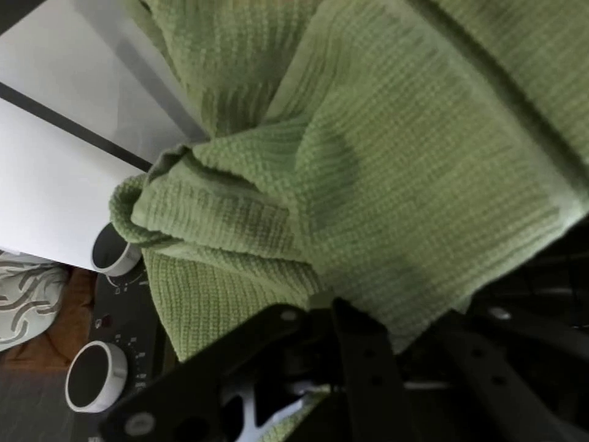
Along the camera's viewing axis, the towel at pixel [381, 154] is 0.12 metres out.
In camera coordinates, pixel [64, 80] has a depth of 0.23 metres.
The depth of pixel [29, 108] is 0.24 metres.
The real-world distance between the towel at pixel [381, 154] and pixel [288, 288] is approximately 0.05 metres.
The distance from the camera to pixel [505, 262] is 0.11 metres.
